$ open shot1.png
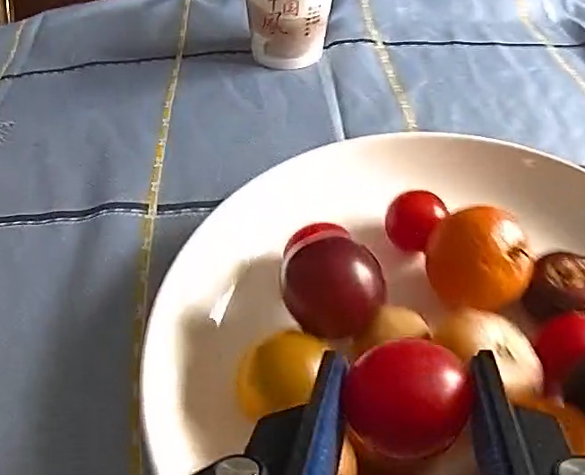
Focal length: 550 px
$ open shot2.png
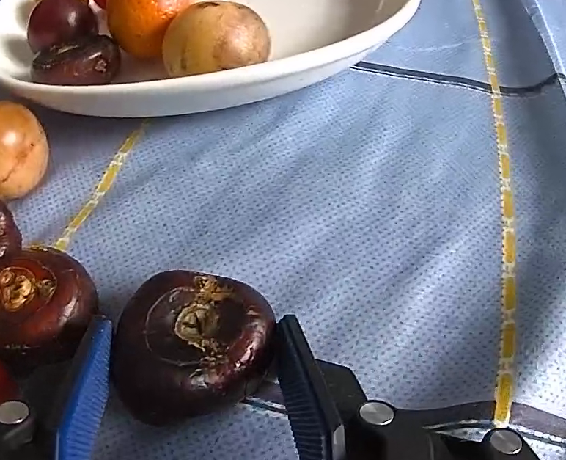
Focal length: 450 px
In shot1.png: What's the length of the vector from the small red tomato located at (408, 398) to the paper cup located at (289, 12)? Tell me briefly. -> Estimated: 11.9 inches.
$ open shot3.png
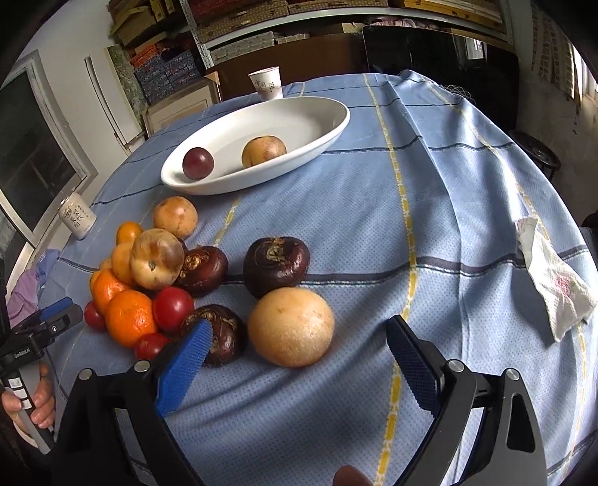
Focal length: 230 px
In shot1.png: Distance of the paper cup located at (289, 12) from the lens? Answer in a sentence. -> It's roughly 13.8 inches from the lens.
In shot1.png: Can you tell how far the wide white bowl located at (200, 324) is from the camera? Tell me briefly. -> 8.2 inches, roughly.
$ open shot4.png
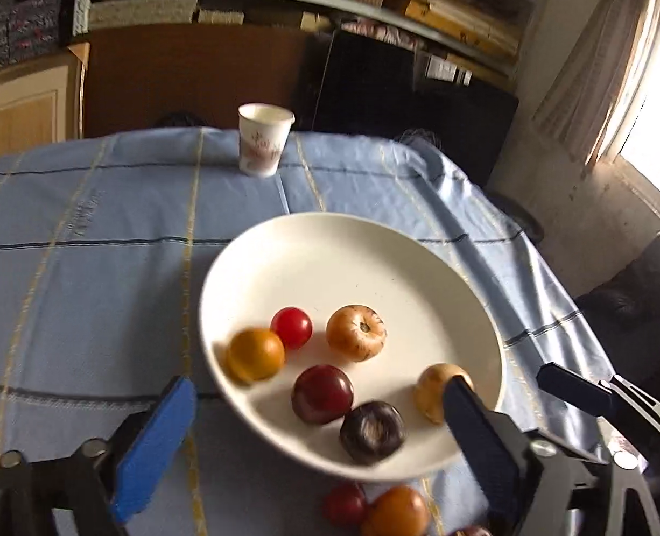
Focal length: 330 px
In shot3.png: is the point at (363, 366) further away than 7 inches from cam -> No.
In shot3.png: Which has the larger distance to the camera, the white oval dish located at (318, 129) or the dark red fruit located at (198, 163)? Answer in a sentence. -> The white oval dish lies farther out.
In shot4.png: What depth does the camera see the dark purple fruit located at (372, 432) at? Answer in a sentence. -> The camera is 7.3 inches from the dark purple fruit located at (372, 432).
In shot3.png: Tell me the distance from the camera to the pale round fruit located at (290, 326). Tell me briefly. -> Looks like 4.2 inches.
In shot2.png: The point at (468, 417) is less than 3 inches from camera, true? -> No.
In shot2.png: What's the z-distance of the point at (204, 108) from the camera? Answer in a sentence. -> I'd say 6.7 inches.
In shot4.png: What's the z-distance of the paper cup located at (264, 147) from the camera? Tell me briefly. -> 15.5 inches or so.
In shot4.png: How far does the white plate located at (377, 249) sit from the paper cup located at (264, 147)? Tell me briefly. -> Approximately 7.6 inches.
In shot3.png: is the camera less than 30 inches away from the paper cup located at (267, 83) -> Yes.
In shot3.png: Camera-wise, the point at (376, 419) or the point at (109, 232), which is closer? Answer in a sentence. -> It's the point at (376, 419).
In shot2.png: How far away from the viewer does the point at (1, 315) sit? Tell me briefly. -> Approximately 4.5 inches.
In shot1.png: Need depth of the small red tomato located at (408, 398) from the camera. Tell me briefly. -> Depth: 4.3 inches.
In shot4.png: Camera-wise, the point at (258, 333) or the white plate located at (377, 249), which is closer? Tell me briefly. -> Closer: the point at (258, 333)
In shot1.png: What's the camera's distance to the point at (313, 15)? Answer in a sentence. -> That's 14.0 inches.
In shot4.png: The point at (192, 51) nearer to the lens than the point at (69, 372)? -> No.
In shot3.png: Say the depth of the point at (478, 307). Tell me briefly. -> About 4.1 inches.
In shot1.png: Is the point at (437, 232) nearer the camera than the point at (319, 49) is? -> Yes.
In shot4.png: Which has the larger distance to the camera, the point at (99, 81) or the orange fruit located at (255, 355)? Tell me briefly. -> The point at (99, 81), by depth.
